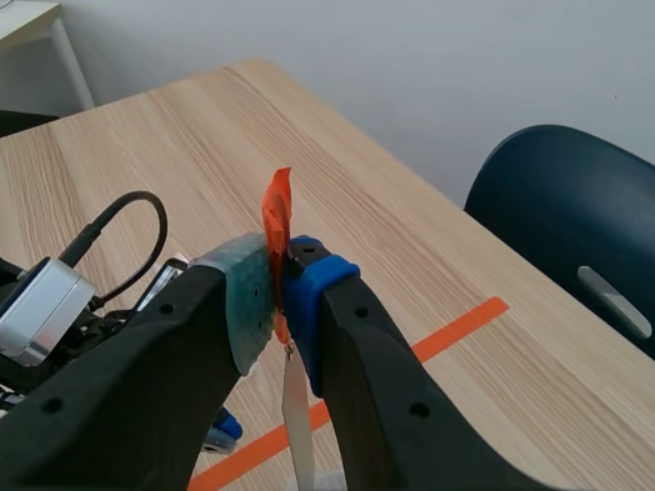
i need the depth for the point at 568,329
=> 48.2 cm
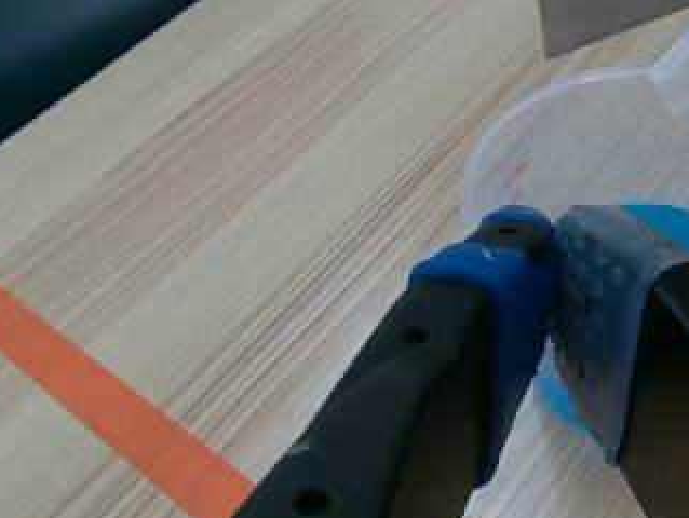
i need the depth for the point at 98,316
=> 35.8 cm
